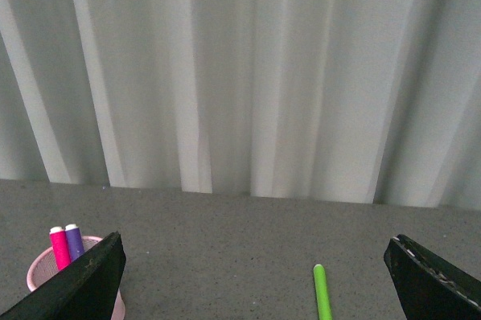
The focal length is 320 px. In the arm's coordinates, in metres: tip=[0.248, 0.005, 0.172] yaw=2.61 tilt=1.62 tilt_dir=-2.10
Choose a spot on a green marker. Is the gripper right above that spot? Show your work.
Green marker: pixel (323, 308)
Where the gripper would land: below the image
Error right in the image ≈ 0.109 m
Error up in the image ≈ 0.200 m
Image right, in the arm's axes = (cos(yaw), sin(yaw)) = (cos(2.61), sin(2.61)) = (-0.862, 0.507)
Image up, in the arm's axes = (-sin(yaw), cos(yaw)) = (-0.507, -0.862)
Move = error right × image right + error up × image up = 0.109 × (-0.862, 0.507) + 0.200 × (-0.507, -0.862) = (-0.195, -0.117) m
New position = tip + move = (0.248, 0.005) + (-0.195, -0.117) = (0.053, -0.112) m
Distance to move = √((-0.195)² + (-0.117)²) = 0.227 m
Lined up (within 0.02 m)? 0.227 ≥ 0.02, so no
